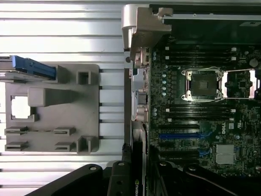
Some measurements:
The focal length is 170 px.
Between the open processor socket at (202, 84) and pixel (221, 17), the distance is 17.3 cm.
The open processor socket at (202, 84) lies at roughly 37.6 cm from the camera.
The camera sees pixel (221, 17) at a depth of 22.8 cm.
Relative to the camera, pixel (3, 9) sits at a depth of 39.6 cm.
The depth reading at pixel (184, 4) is 39.1 cm.
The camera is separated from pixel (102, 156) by 40.1 cm.
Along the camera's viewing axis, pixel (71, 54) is 39.6 cm out.
